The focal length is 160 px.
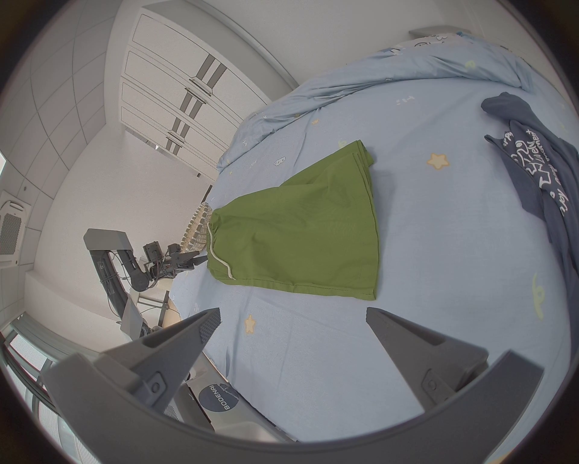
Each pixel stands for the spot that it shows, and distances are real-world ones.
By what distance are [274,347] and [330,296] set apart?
0.432 ft

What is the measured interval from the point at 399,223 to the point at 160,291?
3.580 metres

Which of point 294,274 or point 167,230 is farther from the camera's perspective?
point 167,230

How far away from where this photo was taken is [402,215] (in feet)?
0.609

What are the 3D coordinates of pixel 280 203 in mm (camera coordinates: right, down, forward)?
(-16, -52, 276)

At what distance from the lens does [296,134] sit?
1.694ft

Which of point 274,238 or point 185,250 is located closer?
point 274,238

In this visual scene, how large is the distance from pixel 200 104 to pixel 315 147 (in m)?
1.402

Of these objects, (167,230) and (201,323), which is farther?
(167,230)

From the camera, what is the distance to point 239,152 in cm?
89.6

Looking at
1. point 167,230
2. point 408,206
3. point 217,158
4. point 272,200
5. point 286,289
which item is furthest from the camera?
point 167,230

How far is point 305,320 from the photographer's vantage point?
215 millimetres

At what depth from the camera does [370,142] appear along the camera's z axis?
27.5 centimetres

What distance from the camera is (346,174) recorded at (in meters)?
0.198

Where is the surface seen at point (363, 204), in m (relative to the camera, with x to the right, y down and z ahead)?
(0.100, -0.038, 0.197)

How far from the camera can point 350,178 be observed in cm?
19.6

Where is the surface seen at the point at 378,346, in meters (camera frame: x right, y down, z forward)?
(0.103, 0.131, 0.141)

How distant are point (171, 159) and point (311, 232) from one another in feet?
12.777

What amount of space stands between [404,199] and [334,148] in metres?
0.224

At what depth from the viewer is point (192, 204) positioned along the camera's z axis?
3.144 metres

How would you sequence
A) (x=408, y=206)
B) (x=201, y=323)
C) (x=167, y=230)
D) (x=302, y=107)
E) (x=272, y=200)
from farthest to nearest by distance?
(x=167, y=230), (x=302, y=107), (x=272, y=200), (x=408, y=206), (x=201, y=323)

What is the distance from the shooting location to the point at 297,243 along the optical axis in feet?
0.944

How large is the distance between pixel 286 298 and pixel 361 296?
0.128 m
